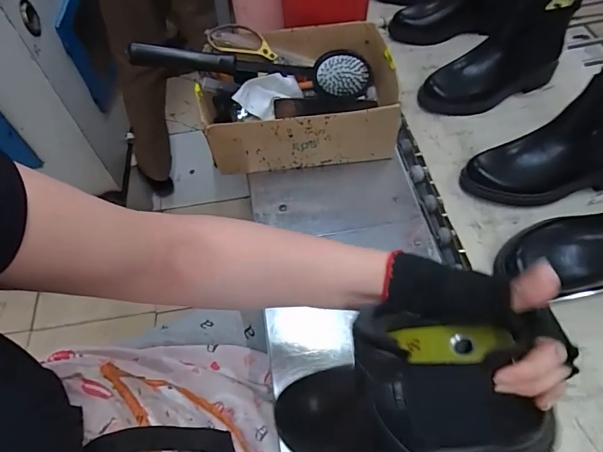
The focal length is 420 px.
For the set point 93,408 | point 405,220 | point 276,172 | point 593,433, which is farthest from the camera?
point 276,172

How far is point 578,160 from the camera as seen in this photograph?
1.852 feet

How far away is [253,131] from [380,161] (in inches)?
7.88

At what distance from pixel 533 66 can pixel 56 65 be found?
1112 millimetres

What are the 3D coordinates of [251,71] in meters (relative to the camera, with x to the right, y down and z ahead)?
(-0.076, -0.230, 0.608)

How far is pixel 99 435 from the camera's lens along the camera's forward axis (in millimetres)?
306

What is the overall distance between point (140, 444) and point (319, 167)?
430mm

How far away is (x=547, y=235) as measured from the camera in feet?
1.791

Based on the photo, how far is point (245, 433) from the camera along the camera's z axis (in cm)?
46.8

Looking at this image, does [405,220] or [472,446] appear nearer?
[472,446]

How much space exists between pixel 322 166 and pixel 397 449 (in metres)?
0.390

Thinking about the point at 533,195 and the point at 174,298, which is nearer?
the point at 174,298

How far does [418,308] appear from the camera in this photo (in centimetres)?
30.0

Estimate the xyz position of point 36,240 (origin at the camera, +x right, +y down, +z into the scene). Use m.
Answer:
(-0.148, 0.008, 0.225)

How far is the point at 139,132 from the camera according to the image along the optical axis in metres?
1.477

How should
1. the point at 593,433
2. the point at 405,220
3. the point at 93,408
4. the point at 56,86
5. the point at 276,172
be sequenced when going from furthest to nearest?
the point at 56,86, the point at 276,172, the point at 405,220, the point at 593,433, the point at 93,408

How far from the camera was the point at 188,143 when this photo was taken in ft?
5.664

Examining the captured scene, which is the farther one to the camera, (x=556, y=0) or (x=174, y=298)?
(x=556, y=0)

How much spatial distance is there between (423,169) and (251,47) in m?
0.326

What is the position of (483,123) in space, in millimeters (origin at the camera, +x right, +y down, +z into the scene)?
(300, -170, 698)

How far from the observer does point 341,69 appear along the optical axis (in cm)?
61.2

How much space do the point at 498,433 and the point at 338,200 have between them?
0.355 m

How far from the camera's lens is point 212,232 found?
34.2cm
